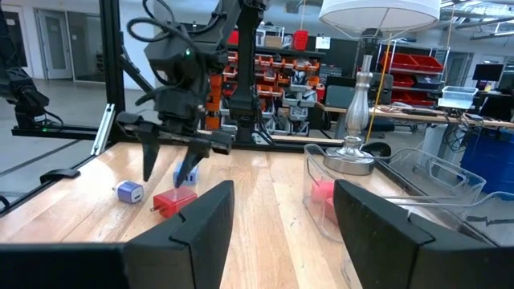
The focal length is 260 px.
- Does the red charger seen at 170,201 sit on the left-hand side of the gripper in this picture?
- yep
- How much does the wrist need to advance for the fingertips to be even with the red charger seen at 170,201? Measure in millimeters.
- 255 mm from the fingertips.
